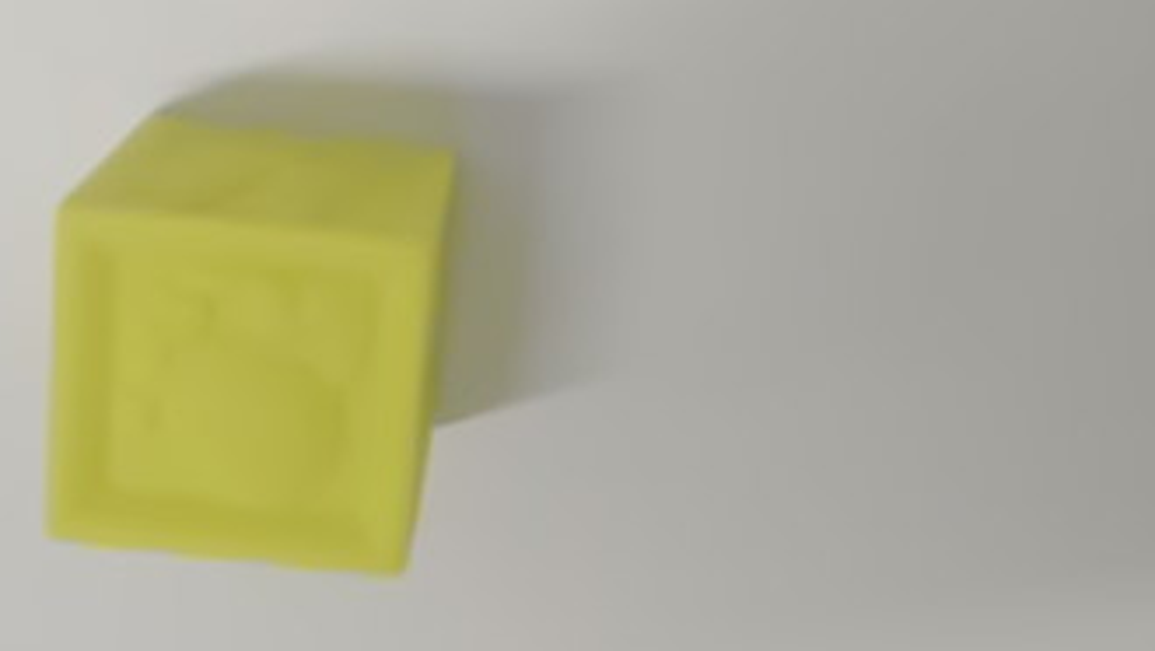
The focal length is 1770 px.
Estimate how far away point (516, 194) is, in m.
0.306
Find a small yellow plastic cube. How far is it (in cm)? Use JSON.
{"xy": [246, 274], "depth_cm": 25.9}
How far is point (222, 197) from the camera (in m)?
0.270
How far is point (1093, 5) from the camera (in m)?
0.295
